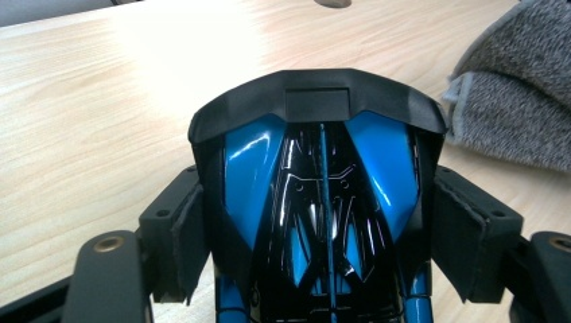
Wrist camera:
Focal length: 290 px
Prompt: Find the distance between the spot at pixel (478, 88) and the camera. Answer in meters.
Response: I'd say 0.206 meters.

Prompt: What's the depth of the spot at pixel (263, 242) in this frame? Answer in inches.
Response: The depth is 3.1 inches.

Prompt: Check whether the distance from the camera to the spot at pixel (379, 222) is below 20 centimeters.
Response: Yes

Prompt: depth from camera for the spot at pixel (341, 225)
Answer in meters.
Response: Depth: 0.076 meters.

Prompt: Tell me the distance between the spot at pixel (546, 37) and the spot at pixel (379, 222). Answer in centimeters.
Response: About 18.8 centimeters apart.

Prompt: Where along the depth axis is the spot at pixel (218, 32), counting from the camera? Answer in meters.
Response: I'd estimate 0.289 meters.

